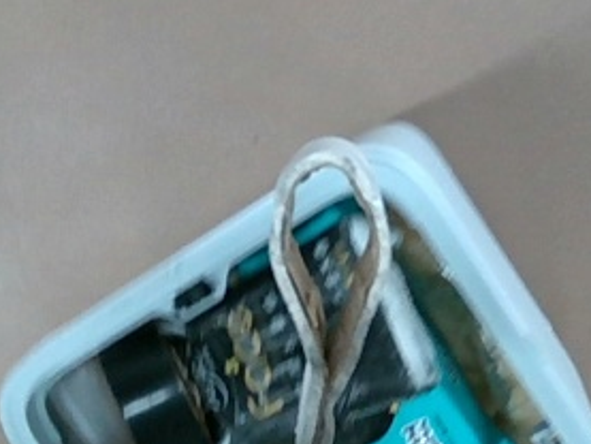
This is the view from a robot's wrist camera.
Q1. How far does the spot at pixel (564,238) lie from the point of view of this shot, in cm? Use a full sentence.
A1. The range from the camera to the spot at pixel (564,238) is 33.2 cm.

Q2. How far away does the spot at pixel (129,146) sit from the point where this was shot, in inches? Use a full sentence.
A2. The estimated depth of the spot at pixel (129,146) from the camera is 14.1 in.

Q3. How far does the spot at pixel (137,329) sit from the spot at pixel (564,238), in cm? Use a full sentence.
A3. The estimated distance from the spot at pixel (137,329) to the spot at pixel (564,238) is 17.9 cm.

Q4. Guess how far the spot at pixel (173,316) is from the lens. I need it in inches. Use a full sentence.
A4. The spot at pixel (173,316) sits 9.6 in from the camera.

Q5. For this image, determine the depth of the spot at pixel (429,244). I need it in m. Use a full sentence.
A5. The spot at pixel (429,244) sits 0.222 m from the camera.

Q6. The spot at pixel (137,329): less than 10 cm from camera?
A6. Nope.

